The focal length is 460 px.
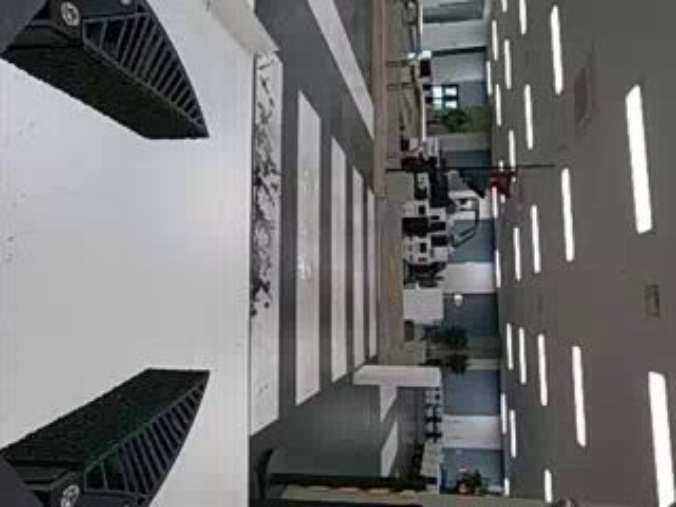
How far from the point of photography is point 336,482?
2.528 m

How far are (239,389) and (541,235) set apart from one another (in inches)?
314.84

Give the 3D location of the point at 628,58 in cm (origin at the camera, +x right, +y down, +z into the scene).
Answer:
(264.3, -178.1, 395.6)

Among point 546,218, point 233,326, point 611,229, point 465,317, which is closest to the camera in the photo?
point 233,326

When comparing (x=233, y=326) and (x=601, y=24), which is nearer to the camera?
(x=233, y=326)

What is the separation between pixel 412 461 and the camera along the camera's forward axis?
35.378 feet

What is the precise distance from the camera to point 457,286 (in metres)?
13.149

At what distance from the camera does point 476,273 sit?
510.84 inches

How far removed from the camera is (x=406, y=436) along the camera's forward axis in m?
9.818

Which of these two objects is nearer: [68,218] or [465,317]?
[68,218]

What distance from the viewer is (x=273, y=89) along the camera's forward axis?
289.5 centimetres

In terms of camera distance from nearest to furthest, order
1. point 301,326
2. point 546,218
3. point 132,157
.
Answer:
point 132,157 < point 301,326 < point 546,218

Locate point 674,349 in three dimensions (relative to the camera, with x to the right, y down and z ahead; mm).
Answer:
(2508, 718, 3221)

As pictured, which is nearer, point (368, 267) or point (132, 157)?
point (132, 157)

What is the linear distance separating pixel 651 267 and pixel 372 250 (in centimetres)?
343.8

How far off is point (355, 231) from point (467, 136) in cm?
801.6

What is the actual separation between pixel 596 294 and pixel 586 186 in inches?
51.64

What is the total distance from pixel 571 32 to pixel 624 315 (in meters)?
3.747

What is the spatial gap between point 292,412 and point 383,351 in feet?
12.602

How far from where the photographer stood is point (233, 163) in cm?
66.7

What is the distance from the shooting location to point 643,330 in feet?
12.366

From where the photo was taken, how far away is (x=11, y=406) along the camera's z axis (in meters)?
0.333

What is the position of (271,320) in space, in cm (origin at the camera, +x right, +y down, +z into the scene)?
(-38.7, 39.4, 275.3)
